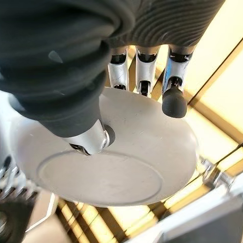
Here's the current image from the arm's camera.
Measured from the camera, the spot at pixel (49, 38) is 0.04 m away.
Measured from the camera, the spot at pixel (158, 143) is 0.13 m away.
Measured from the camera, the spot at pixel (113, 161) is 0.14 m away.
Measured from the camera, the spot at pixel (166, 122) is 0.12 m away.
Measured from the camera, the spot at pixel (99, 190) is 0.18 m away.
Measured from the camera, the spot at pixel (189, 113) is 0.61 m away.
